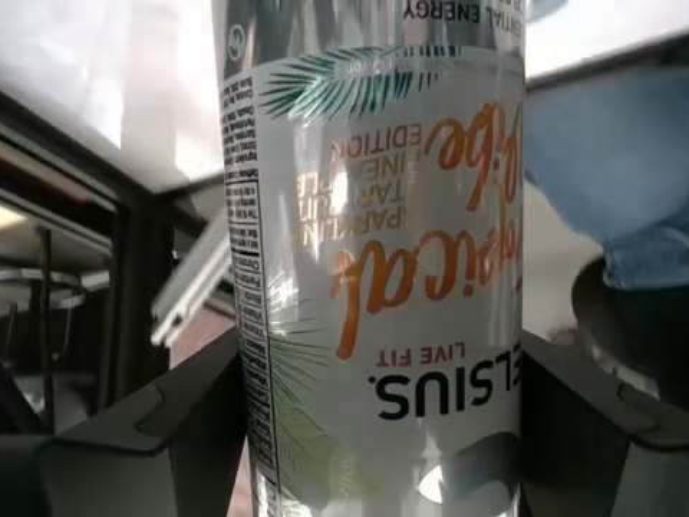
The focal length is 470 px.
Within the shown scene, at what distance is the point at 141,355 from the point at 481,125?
27.0 cm

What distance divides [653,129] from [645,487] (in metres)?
0.551

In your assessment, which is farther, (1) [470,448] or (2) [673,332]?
(2) [673,332]

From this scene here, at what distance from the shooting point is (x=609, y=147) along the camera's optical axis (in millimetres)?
511

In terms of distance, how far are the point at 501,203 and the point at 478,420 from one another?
0.113 feet

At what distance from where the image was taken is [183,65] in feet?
0.725

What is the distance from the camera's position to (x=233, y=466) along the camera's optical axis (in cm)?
8.7

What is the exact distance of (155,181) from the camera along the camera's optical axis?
31.1cm

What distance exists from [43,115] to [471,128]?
256 millimetres

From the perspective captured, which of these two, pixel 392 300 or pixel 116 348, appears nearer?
pixel 392 300

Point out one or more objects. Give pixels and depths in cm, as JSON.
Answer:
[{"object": "can", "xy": [373, 244], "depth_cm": 6.8}]

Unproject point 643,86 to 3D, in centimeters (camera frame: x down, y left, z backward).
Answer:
(-16.4, -28.6, -45.7)

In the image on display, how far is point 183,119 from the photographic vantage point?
25.8cm

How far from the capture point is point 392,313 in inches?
2.75

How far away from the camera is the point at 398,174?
67 millimetres

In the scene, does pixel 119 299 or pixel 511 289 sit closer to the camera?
pixel 511 289

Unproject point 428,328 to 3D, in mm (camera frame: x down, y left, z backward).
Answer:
(11, -13, -71)

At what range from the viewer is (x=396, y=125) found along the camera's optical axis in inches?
2.61
